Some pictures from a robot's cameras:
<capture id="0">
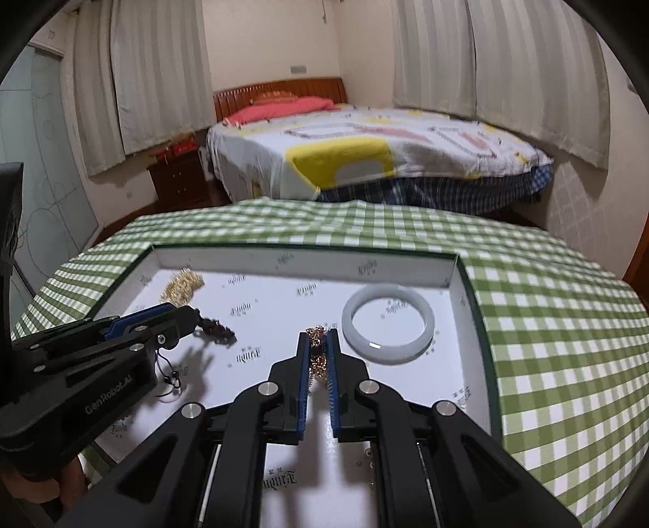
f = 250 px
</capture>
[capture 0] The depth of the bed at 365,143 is 0.427 m.
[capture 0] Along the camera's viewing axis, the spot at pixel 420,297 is 0.183 m out.
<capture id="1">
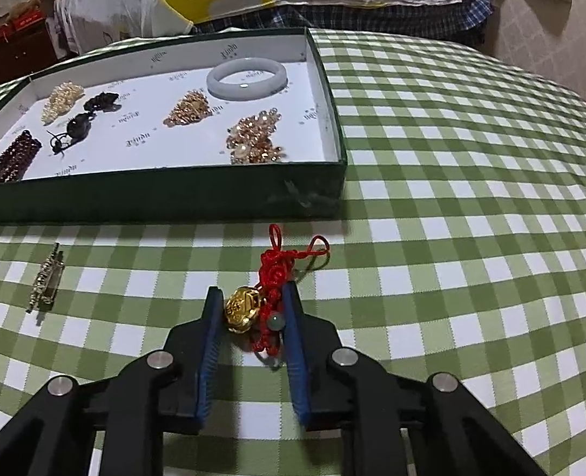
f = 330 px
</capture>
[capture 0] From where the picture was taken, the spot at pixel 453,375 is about 0.138 m away.
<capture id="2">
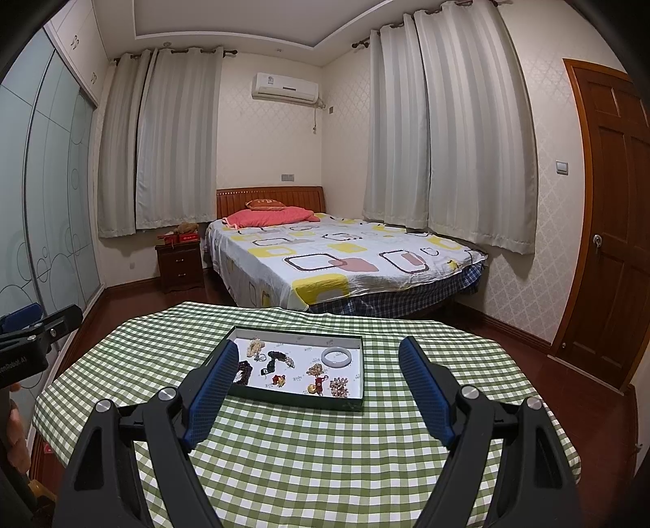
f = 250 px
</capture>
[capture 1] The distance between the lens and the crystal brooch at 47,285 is 0.132 m.
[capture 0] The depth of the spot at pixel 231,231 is 0.308 m.
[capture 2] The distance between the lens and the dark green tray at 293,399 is 0.408 m.
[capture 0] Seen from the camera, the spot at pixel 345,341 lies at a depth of 0.173 m.
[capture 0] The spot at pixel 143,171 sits 1.779 m from the camera.
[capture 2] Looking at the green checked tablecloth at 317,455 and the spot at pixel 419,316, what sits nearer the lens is the green checked tablecloth at 317,455.
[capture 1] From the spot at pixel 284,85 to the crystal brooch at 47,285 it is 0.228 m.
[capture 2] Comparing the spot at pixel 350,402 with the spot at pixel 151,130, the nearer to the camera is the spot at pixel 350,402.
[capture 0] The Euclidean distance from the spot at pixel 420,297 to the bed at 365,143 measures 0.371 m.
